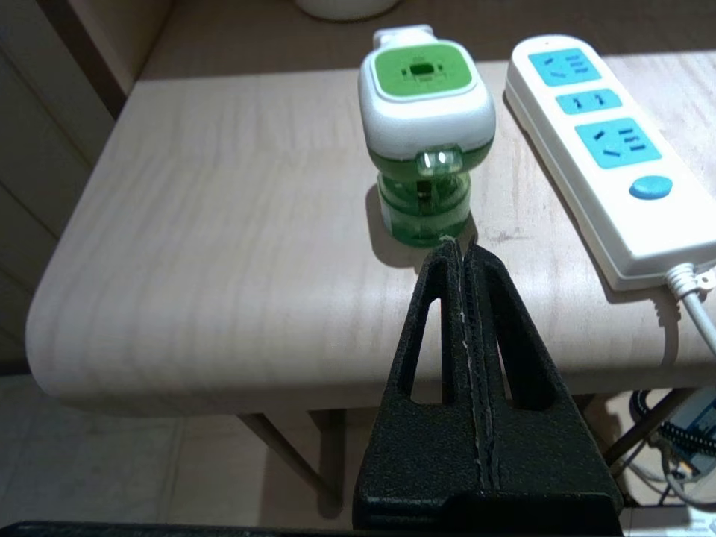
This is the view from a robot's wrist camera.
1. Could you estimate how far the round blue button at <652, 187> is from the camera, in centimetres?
22 cm
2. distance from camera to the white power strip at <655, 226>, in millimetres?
208 mm
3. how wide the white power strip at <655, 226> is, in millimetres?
57 mm
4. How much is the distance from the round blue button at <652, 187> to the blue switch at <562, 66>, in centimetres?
10 cm
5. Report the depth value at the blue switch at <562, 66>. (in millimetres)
271 mm
